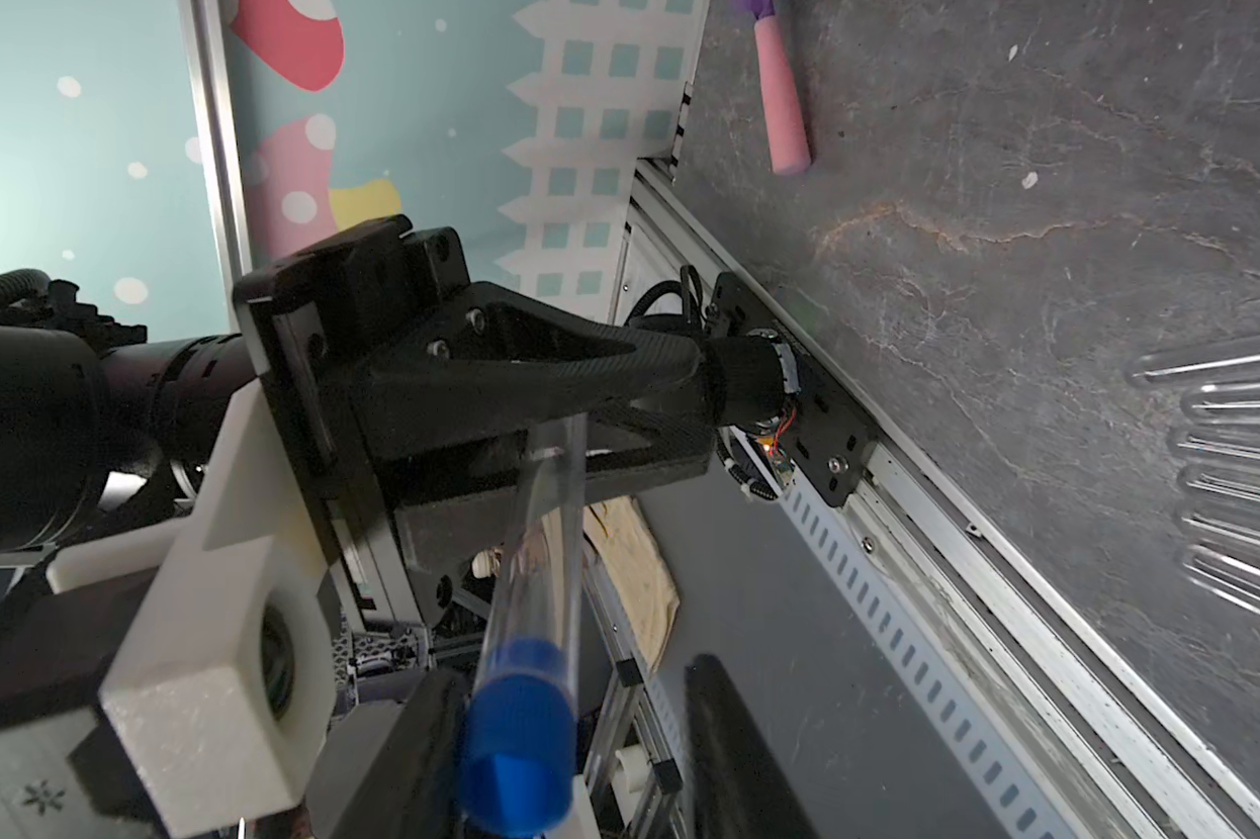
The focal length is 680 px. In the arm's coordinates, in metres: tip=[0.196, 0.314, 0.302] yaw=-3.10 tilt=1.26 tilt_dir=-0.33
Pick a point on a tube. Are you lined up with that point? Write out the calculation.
Tube: pixel (517, 751)
Going straight down, the gripper lands: right of the picture
Gap right in the picture ≈ 0.009 m, after correcting for the viewing angle (in raw pixels, the point is left of the landing spot)
Gap up in the picture ≈ 0.004 m
Picture right, in the arm's axes = (cos(yaw), sin(yaw)) = (cos(-3.10), sin(-3.10)) = (-0.999, -0.042)
Picture up, in the arm's axes = (-sin(yaw), cos(yaw)) = (0.042, -0.999)
Move = gap right · picture right + gap up · picture up = 0.009 · (-0.999, -0.042) + 0.004 · (0.042, -0.999) = (-0.009, -0.004) m
Goal = tip + move = (0.196, 0.314) + (-0.009, -0.004) = (0.187, 0.310) m
Distance to move = √((-0.009)² + (-0.004)²) = 0.010 m
Lined up (within 0.02 m)? 0.010 < 0.02, so yes
